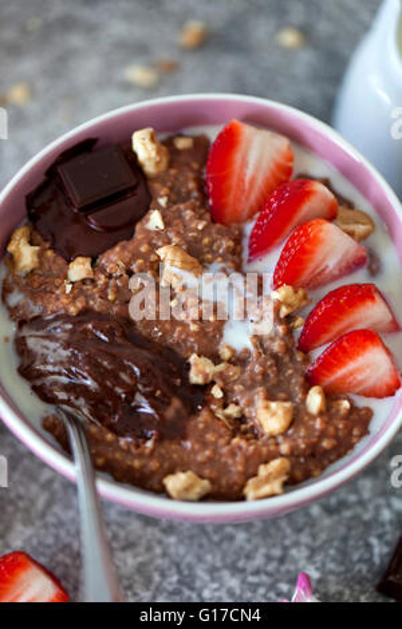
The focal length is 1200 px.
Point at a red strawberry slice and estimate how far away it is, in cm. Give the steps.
Position in the image: (245, 170)
Edges: (216, 221), (267, 131)
Size in the image = sqrt((267 - 216)^2 + (221 - 131)^2) = 103 px
Actual size: about 3.7 cm
Depth = focal length * actual size / size in the image = 1200 * 3.7 / 103 = 43.1 cm
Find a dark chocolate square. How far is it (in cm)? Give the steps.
Position in the image: (97, 177)
Edges: (64, 186), (129, 166)
Size in the image = sqrt((129 - 64)^2 + (186 - 166)^2) = 68 px
Actual size: about 2.4 cm
Depth = focal length * actual size / size in the image = 1200 * 2.4 / 68 = 42.4 cm
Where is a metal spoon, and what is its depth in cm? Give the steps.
Position in the image: (90, 519)
Edges: (70, 410), (105, 601)
Size in the image = sqrt((105 - 70)^2 + (601 - 410)^2) = 194 px
Actual size: about 6.4 cm
Depth = focal length * actual size / size in the image = 1200 * 6.4 / 194 = 39.6 cm
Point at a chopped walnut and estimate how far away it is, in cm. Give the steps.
Position in the image: (150, 151)
Edges: (141, 129), (158, 173)
Size in the image = sqrt((158 - 141)^2 + (173 - 129)^2) = 47 px
Actual size: about 1.7 cm
Depth = focal length * actual size / size in the image = 1200 * 1.7 / 47 = 43.4 cm
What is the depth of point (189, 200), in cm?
42.3
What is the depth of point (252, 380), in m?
0.395
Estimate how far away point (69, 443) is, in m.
0.399
